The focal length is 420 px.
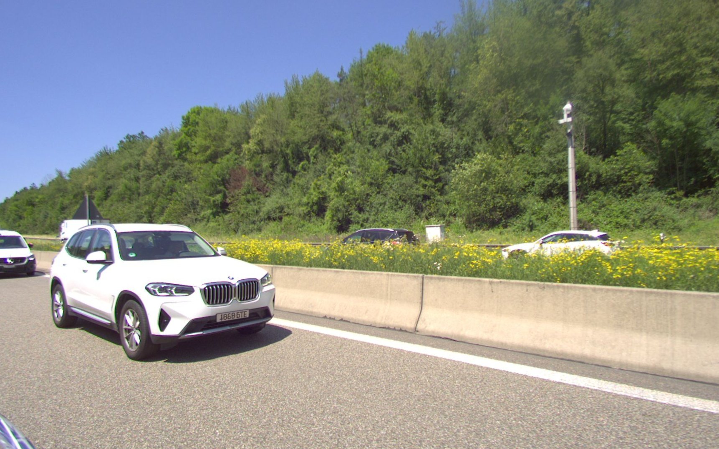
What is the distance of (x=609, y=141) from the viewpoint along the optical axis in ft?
107

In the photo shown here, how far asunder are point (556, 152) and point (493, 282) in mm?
30244

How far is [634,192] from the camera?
29354mm

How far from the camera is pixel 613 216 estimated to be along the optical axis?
28.3m

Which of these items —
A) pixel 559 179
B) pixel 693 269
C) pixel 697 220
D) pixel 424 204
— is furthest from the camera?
pixel 424 204

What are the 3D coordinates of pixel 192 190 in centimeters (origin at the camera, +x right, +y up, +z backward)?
(-2898, 571, -7101)

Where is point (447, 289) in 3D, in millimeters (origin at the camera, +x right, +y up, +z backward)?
(1240, -902, -5949)

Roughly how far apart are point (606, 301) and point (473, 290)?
1516 mm

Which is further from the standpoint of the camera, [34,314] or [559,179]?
[559,179]

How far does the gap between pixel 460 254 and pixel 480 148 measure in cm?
3292

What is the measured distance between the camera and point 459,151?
39.8 metres

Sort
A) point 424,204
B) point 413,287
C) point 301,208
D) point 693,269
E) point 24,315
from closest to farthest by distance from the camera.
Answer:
point 693,269
point 413,287
point 24,315
point 424,204
point 301,208

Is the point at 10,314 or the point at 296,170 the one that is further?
the point at 296,170

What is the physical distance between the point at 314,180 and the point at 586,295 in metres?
47.8

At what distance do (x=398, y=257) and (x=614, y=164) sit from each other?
94.5 feet

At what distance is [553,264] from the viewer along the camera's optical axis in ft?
18.0

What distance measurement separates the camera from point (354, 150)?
177 feet

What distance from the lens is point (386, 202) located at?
42082 millimetres

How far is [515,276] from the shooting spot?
5.74m

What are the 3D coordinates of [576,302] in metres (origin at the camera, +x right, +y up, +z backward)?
(2.51, -0.88, -4.94)

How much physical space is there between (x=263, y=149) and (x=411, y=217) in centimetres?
3499

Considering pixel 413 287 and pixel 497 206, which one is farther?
pixel 497 206

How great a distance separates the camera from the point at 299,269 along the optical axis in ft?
25.9
